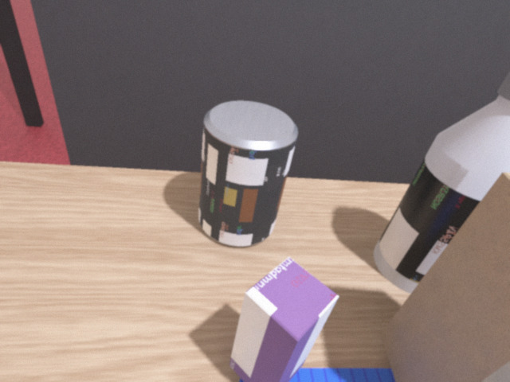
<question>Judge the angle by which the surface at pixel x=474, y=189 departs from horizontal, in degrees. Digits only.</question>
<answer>90</answer>
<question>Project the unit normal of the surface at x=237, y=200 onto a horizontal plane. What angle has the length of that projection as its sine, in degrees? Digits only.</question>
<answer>90</answer>
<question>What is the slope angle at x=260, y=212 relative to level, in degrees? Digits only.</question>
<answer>90</answer>
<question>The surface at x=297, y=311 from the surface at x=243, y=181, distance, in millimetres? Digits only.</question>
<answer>114</answer>
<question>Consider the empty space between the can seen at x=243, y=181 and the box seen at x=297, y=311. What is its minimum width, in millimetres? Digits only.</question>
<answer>79</answer>
